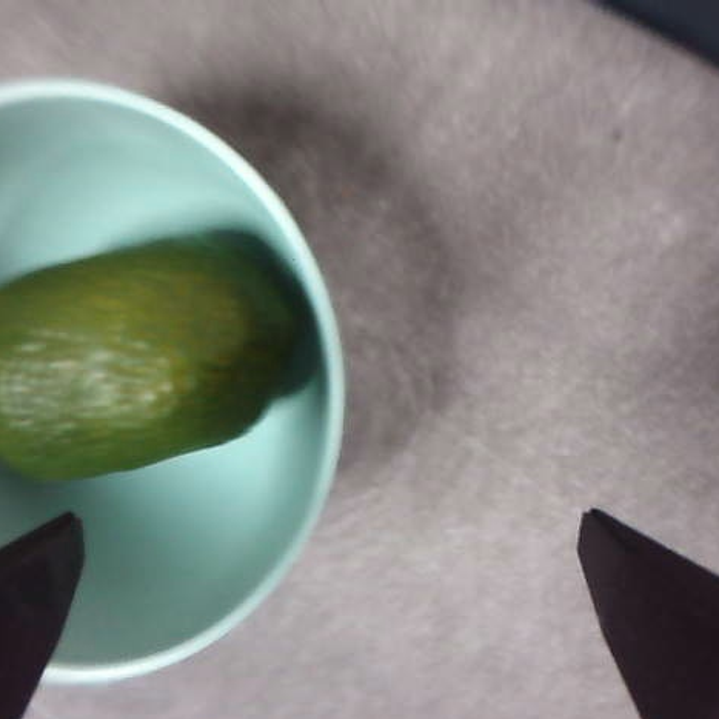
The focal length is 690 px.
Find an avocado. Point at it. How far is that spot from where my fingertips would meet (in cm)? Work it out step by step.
Where the fingertips would meet: at (335, 533), depth ~ 12.3 cm
Avocado: at (125, 377), depth ~ 14.0 cm
Ahead = object depth - fingertip depth = 14.0 - 12.3 = 1.7 cm
Right of the fingertips ~ -4.2 cm
Down from the fingertips ~ -2.7 cm
Straight-line distance = sqrt(ahead**2 + right**2 + down**2) = sqrt(1.7**2 + (-4.2)**2 + (-2.7)**2) = 5.3 cm
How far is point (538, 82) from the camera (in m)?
0.169
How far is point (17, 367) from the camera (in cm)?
14.3
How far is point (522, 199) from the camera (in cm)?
17.2
